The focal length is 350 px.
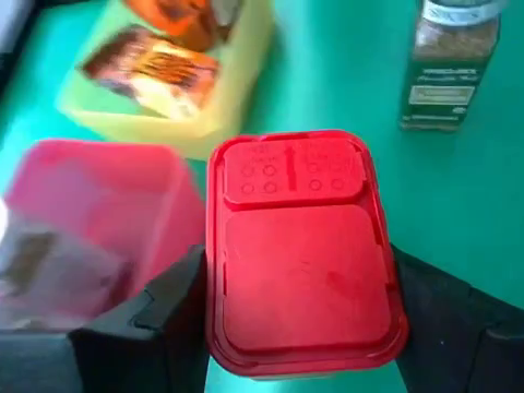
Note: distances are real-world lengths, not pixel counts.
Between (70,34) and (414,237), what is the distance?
44.0 centimetres

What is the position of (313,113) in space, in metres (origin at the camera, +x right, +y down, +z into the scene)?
(0.043, -0.068, 0.294)

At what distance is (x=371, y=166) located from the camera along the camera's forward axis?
98mm

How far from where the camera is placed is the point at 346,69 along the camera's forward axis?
306 millimetres

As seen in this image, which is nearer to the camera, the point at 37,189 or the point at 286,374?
the point at 286,374

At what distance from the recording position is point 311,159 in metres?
0.097

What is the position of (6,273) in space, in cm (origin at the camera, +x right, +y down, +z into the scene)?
(-12.9, 3.9, 17.5)

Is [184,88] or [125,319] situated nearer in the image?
[125,319]

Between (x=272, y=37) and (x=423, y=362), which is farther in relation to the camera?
(x=272, y=37)

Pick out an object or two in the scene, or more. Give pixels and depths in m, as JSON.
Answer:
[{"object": "pink bin", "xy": [116, 213], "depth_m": 0.291}, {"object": "red lid", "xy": [301, 245], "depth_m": 0.086}]

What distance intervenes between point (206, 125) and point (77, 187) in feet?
0.422

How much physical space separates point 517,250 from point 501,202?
33mm

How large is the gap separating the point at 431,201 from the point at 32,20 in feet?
1.667

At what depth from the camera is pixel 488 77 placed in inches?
10.71

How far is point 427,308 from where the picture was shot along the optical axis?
0.074 meters

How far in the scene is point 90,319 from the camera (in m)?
0.234

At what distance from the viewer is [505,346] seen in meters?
0.054

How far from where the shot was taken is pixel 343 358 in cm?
7.6
